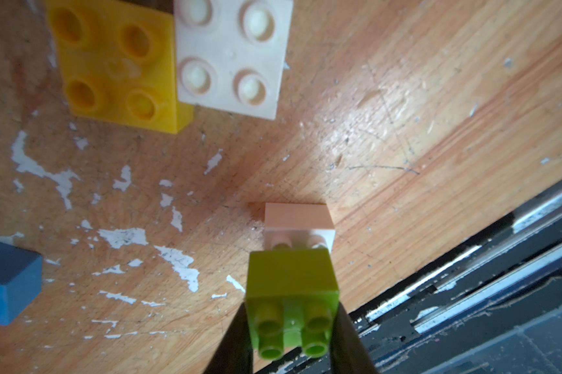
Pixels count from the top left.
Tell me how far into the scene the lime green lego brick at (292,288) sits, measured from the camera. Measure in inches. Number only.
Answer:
2.9
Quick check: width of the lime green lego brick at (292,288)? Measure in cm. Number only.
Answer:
3.1
